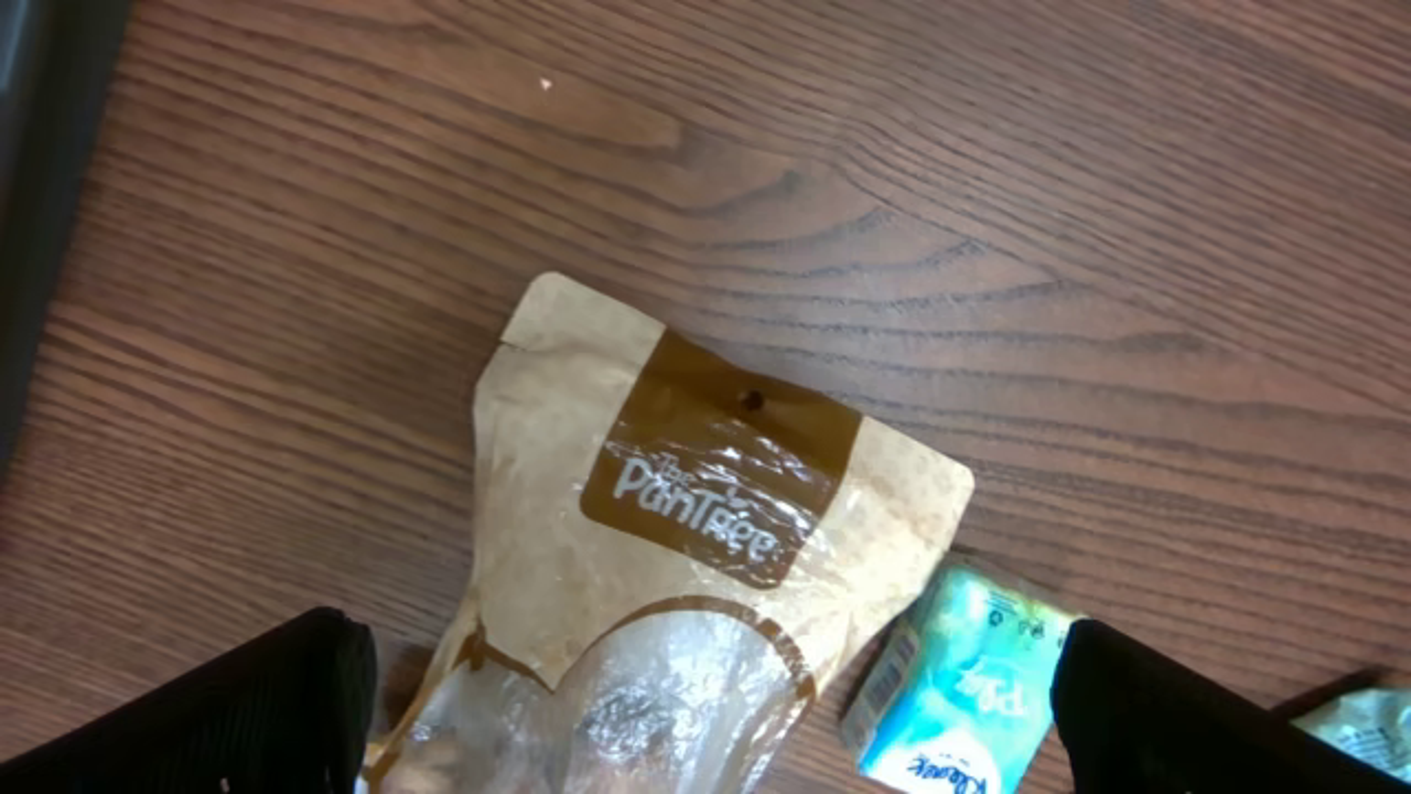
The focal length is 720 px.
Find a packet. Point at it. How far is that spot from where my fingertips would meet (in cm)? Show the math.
Where the fingertips would meet: pixel (700, 652), depth ~ 9.5 cm
Packet: pixel (949, 717), depth ~ 22.3 cm
Ahead = object depth - fingertip depth = 22.3 - 9.5 = 12.8 cm
Right of the fingertips ~ 7.7 cm
Down from the fingertips ~ 6.6 cm
Total distance = sqrt(ahead**2 + right**2 + down**2) = sqrt(12.8**2 + 7.7**2 + 6.6**2) = 16.3 cm
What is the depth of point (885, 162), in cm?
22.8
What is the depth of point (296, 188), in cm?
22.5
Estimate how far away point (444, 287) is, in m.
0.23
